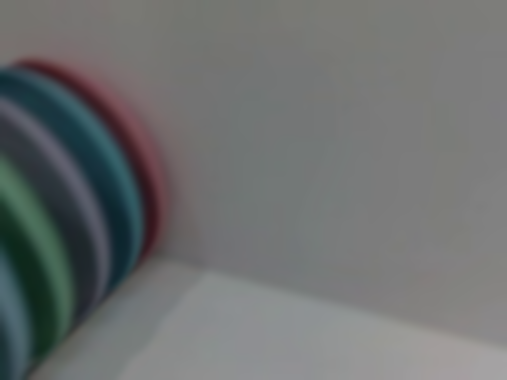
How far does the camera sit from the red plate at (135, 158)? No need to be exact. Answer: 35cm
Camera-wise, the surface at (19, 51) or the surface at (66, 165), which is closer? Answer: The surface at (66, 165)
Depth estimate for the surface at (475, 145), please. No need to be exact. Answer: 27cm
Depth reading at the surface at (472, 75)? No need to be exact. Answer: 26cm
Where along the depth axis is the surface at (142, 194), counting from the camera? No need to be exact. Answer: 36cm
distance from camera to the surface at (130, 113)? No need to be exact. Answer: 36cm
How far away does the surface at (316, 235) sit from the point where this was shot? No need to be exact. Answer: 35cm
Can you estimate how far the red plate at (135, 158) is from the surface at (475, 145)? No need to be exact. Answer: 23cm
